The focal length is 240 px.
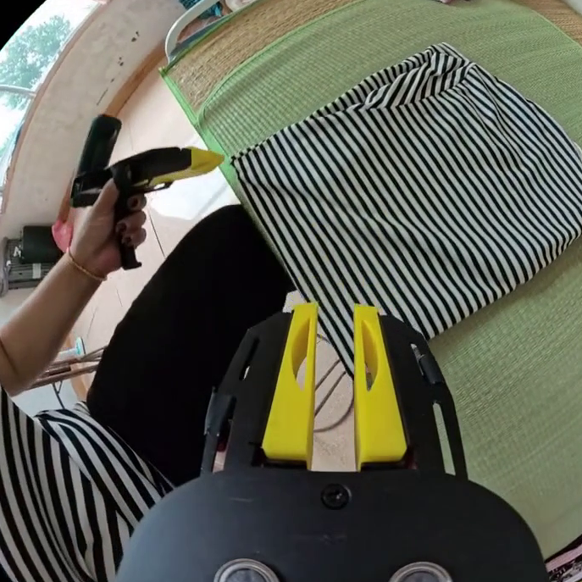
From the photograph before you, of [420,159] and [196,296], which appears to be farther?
[196,296]

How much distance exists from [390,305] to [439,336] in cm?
8.3

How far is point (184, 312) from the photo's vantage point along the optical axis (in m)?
0.32

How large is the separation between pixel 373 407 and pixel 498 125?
0.41 meters

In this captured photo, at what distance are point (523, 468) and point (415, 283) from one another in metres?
0.37

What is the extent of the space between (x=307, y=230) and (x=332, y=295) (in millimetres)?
94

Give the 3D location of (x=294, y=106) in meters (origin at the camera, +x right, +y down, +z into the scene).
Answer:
(-0.010, -0.321, 0.349)

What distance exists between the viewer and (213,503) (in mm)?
41

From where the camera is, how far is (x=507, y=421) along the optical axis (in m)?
0.21

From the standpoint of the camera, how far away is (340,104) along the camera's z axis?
299mm

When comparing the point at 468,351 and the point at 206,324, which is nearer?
the point at 468,351

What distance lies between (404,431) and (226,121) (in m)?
0.53

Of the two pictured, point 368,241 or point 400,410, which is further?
point 368,241

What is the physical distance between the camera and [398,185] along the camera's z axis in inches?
10.62

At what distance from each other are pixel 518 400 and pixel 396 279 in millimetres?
261

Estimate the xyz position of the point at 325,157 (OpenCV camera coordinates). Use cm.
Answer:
(4.1, -18.7, 30.2)

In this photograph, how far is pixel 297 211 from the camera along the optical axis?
1.058 ft

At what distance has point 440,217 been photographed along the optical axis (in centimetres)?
25.2

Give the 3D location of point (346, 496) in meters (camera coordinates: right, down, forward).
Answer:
(0.010, 0.046, 0.040)

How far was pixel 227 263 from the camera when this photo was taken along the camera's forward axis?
13.91 inches

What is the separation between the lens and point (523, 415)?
0.660ft
